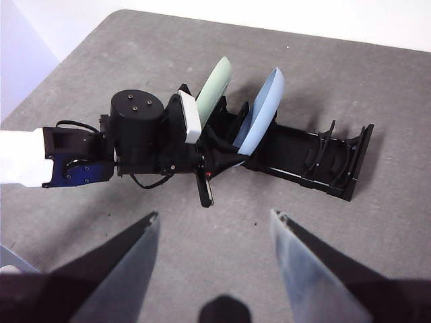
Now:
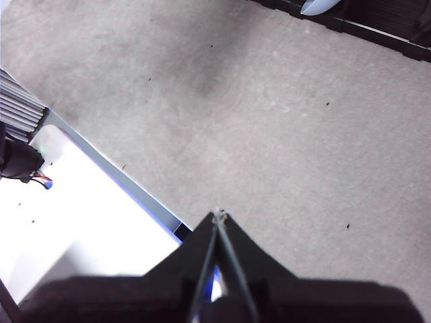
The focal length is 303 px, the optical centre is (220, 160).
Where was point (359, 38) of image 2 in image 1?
[270, 174]
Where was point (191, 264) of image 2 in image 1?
on the gripper
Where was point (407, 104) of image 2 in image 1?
[310, 220]
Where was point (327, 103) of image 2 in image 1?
[255, 224]
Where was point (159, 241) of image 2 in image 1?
out of view
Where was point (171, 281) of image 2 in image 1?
on the gripper
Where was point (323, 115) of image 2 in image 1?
[254, 233]
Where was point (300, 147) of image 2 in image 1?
[241, 261]
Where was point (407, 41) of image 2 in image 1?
[300, 176]
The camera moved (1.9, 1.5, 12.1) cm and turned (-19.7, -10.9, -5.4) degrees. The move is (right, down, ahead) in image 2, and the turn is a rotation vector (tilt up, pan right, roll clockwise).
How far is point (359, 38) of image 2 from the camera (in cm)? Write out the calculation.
Match in image 1: (270, 174)
Lens distortion: small
Corrected for the turn = (270, 174) rotated by (19.7, 10.9, 5.4) degrees = (340, 73)
Parallax in y = 73 − 38 = 35 px
Pixels from centre = 73 − 160 = -87 px
Depth = (focal length × move down − pixels from centre × move ahead) ÷ parallax = (303 × 1.5 − (-87) × 12.1) ÷ 35 = (454.5 − (-1052.7)) ÷ 35 = 1507.2 ÷ 35 = 43.1 cm
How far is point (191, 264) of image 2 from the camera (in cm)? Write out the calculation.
Match in image 1: it moves with the camera, so can't triangulate
Depth by eye ≈ 8.5 cm
